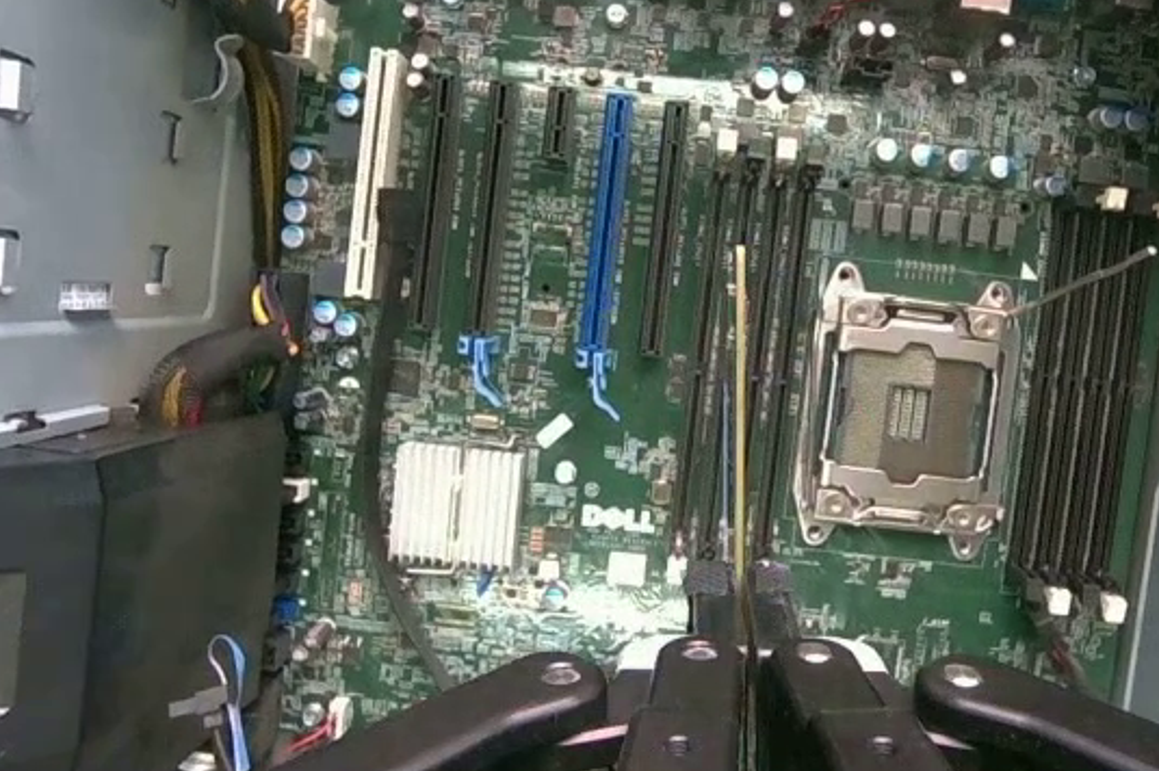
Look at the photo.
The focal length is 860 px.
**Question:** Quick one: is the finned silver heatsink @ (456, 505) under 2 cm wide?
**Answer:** no

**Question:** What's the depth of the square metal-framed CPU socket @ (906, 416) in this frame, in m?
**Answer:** I'd estimate 0.308 m.

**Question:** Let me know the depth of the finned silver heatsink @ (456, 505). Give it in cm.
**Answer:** It's 30.1 cm away.

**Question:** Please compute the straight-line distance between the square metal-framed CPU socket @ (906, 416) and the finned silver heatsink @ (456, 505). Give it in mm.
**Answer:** Just about 164 mm.

